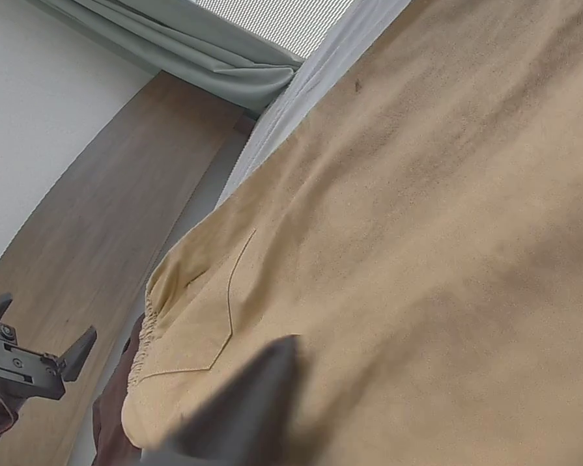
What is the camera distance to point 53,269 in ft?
2.849

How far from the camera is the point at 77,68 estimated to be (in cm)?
114.0

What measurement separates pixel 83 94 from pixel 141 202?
1.678ft

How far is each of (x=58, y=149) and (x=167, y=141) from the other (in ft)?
1.231

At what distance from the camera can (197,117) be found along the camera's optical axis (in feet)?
4.104

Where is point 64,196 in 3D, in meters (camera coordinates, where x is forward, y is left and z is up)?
(0.954, 0.696, 0.083)

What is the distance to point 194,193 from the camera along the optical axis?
44.86 inches

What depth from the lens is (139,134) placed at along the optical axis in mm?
1132

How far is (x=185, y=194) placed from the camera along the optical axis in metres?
1.123

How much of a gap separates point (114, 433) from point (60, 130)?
1.044 metres

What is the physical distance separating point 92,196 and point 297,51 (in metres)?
0.858

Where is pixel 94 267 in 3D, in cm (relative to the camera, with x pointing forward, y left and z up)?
(92.1, 55.4, -11.3)

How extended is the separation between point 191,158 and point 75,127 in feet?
1.401

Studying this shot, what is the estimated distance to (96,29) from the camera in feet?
3.581

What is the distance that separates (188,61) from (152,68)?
22.5 cm

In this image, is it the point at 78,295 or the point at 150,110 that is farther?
the point at 150,110

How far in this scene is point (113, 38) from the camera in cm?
110.4

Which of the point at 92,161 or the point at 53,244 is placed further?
the point at 92,161

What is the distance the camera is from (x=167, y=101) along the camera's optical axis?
1.222m

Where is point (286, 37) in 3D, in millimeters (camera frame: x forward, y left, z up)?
(1104, 39, 703)
